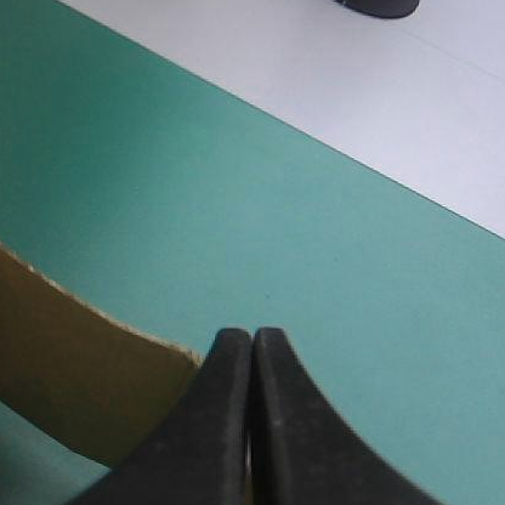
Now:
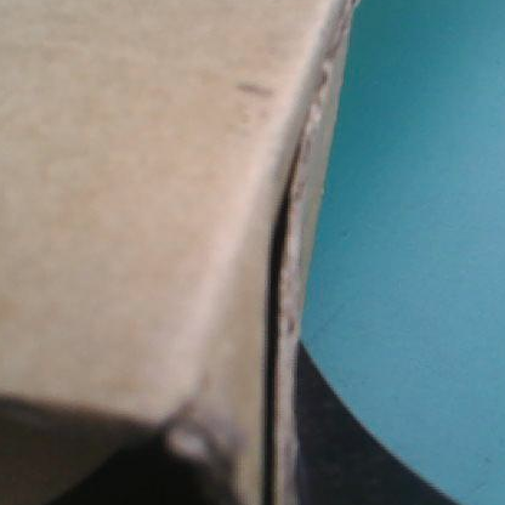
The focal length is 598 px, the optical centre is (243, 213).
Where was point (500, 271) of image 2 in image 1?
[165, 268]
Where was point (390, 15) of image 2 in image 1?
[116, 113]
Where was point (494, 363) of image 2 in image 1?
[156, 314]
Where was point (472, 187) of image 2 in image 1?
[155, 223]
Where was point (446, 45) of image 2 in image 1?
[148, 136]
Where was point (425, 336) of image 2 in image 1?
[124, 303]
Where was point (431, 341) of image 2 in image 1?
[126, 306]
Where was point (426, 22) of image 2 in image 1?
[138, 120]
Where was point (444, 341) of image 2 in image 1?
[133, 305]
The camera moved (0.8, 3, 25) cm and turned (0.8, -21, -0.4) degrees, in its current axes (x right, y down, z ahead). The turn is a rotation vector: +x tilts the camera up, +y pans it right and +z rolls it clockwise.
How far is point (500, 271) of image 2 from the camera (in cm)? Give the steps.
Match in image 1: (165, 268)
Lens distortion: small
With the camera's turn undone = (165, 268) rotated by (-0.8, 21, 0.4) degrees = (387, 278)
Shift in x = 387 - 500 = -113 px
Pixels from centre = 387 - 243 = 144 px
Depth = (focal length * move right - pixels from centre * move ahead) / shift = (598 * 0.8 - 144 * 25) / (-113) = (478.4 - 3600) / (-113) = -3121.6 / (-113) = 27.6 cm
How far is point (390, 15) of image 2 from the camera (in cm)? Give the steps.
Match in image 1: (116, 113)
Lens distortion: small
With the camera's turn undone = (116, 113) rotated by (-0.8, 21, 0.4) degrees = (339, 122)
Shift in y = 122 - 15 = 107 px
Pixels from centre = 122 - 213 = -91 px
Depth = (focal length * move down - pixels from centre * move ahead) / shift = (598 * 3 - (-91) * 25) / 107 = (1794 - (-2275)) / 107 = 4069 / 107 = 38.0 cm
